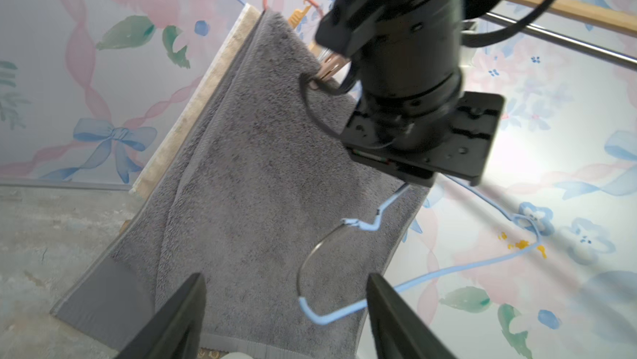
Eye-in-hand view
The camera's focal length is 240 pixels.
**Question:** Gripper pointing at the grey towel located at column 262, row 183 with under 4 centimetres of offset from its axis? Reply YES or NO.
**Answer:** NO

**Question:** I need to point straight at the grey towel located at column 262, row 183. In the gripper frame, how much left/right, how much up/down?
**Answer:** left by 3.6 centimetres, down by 8.5 centimetres

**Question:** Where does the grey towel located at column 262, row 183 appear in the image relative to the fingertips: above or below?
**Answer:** above

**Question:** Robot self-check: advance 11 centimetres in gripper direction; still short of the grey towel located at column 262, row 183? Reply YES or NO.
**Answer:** YES

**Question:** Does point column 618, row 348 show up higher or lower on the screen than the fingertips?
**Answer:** lower

